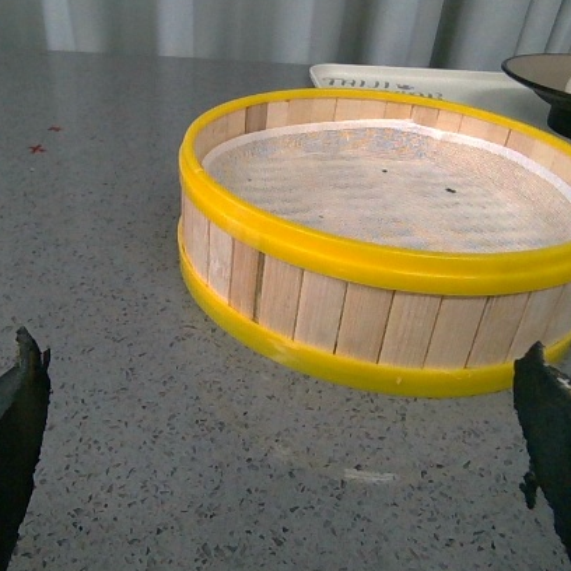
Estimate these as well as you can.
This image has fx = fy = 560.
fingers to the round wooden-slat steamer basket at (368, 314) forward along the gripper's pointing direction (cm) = 9.7
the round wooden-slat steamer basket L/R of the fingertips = right
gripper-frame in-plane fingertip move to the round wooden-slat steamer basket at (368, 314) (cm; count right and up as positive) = 4.6, -5.6
